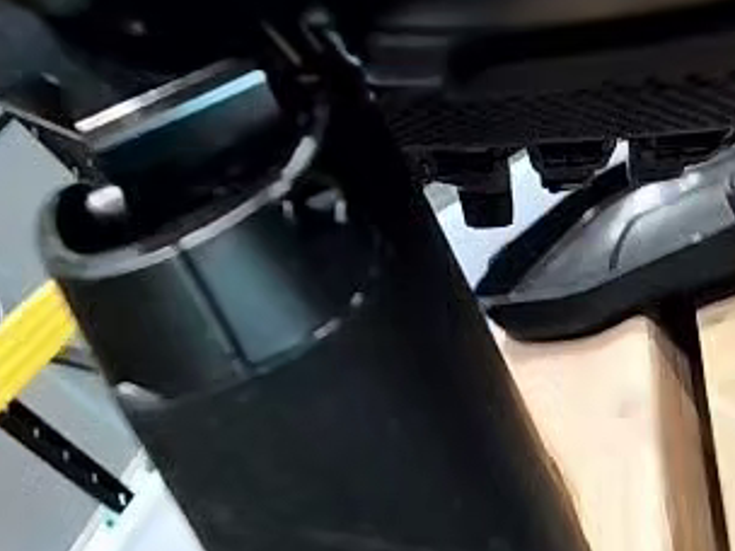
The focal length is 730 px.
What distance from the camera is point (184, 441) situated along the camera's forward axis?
0.209ft

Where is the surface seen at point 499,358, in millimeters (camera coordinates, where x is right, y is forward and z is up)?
(14, 76, -9)

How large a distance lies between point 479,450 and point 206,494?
0.082ft

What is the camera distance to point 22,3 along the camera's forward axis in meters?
0.063

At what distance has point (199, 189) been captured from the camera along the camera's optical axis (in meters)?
0.064

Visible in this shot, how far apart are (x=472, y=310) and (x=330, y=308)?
1.8 cm

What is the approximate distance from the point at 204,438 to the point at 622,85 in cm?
4.8

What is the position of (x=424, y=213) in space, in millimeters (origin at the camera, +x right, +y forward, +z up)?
(6, 70, 6)

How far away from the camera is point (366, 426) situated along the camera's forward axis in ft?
0.208

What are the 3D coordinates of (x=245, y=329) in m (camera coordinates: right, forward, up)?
(-0.010, 0.061, -0.004)

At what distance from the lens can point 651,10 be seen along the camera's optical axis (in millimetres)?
55

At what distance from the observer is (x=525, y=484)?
0.235ft

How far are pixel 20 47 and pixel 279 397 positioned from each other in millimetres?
35

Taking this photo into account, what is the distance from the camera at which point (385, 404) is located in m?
0.064

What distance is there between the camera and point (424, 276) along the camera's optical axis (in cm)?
6.8

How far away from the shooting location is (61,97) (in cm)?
6.5

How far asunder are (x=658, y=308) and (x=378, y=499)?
0.290m
